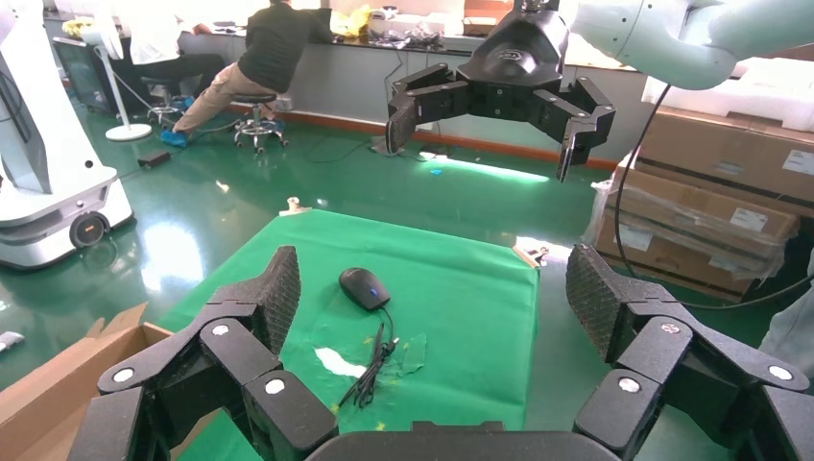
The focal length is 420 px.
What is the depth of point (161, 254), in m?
2.084
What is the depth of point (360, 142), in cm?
329.7
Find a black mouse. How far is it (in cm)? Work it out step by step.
Position in the image: (366, 286)
Edges: (352, 300), (376, 276)
Apparent size = sqrt((376 - 352)**2 + (300 - 276)**2) = 34 px
Real size ~ 5.8 cm
Distance from the camera = focal length * real size / apparent size = 420 * 5.8 / 34 = 71.6 cm
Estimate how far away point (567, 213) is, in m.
2.443
